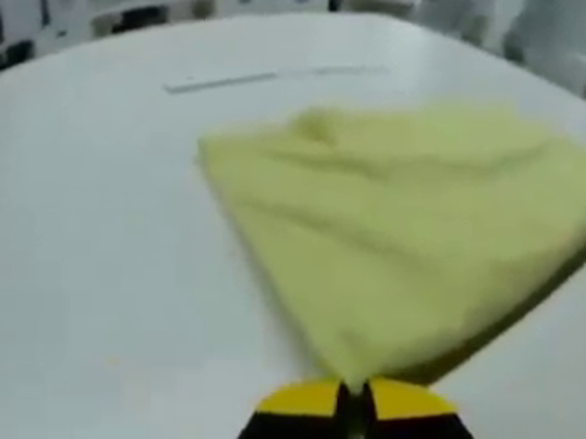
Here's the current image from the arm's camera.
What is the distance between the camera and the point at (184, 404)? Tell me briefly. The distance between the lens and the point at (184, 404) is 11.7 cm.
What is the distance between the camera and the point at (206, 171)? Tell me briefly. The distance between the lens and the point at (206, 171) is 23.9 cm.
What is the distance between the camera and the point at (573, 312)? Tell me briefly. The distance between the lens and the point at (573, 312) is 14.1 cm.
